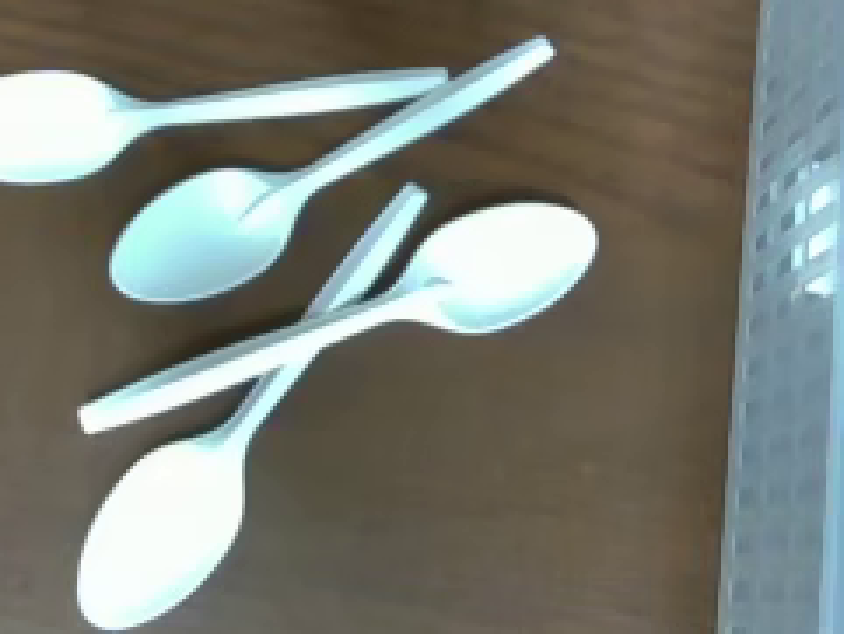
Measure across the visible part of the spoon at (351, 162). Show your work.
True size: about 15.4 cm
Edges: (113, 281), (524, 76)
Apparent size = sqrt((524 - 113)^2 + (281 - 76)^2) = 459 px
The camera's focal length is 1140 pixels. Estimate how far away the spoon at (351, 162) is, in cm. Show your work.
Depth = focal length * true size / apparent size = 1140 * 15.4 / 459 = 38.2 cm
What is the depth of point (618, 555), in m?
0.347
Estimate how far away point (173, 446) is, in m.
0.343
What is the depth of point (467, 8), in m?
0.387
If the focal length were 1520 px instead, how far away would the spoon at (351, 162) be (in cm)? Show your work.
Depth = focal length * true size / apparent size = 1520 * 15.4 / 459 = 51.0 cm
